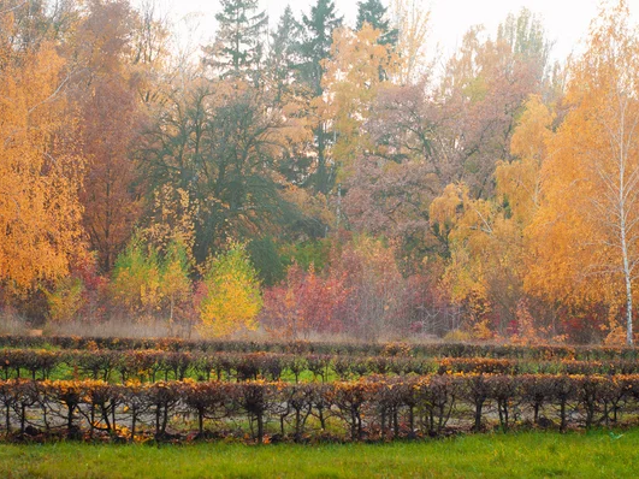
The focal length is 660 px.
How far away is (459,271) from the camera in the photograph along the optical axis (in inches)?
980

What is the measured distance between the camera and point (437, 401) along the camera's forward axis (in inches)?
359

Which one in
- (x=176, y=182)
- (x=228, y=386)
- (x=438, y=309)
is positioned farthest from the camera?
(x=176, y=182)

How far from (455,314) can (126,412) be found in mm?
18346

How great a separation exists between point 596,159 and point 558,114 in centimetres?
1236

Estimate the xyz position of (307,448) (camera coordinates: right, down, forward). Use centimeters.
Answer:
(-14, 250, 786)

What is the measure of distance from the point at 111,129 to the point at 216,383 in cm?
2390

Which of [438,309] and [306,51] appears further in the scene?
[306,51]

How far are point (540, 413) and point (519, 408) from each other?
14.4 inches

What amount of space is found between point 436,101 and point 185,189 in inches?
585

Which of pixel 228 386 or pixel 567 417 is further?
pixel 567 417

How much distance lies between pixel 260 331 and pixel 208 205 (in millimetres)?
12780

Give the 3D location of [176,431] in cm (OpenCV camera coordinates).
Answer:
(-182, 245, 837)

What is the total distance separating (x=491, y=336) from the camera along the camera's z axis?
23.1 m

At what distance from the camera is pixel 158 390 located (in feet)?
26.3

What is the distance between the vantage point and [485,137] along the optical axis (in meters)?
33.3

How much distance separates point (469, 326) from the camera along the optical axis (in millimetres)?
24226

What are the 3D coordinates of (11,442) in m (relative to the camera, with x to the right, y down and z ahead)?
(-3.63, 2.39, 7.76)

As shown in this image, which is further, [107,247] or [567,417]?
[107,247]

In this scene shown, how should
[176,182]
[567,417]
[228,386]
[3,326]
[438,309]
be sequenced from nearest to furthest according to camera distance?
1. [228,386]
2. [567,417]
3. [3,326]
4. [438,309]
5. [176,182]

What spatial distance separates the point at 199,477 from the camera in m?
6.47

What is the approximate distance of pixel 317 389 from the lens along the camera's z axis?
27.3 ft

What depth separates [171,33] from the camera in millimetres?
38590
